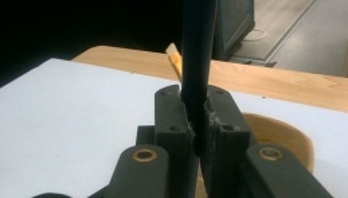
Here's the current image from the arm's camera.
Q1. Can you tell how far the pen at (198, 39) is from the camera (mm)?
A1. 87 mm.

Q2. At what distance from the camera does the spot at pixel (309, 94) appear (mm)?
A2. 363 mm.

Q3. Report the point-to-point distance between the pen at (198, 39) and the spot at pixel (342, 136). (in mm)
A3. 239 mm.

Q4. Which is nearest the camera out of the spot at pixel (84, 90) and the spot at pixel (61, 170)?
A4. The spot at pixel (61, 170).

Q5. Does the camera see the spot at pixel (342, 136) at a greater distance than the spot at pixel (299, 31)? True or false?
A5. False.

